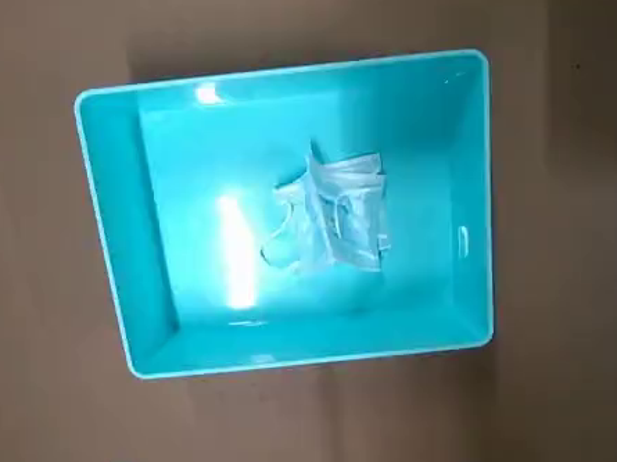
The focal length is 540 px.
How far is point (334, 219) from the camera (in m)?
0.531
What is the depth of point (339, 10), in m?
0.490
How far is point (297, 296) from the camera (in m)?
0.561
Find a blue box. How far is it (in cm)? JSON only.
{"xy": [189, 156], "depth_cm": 52.2}
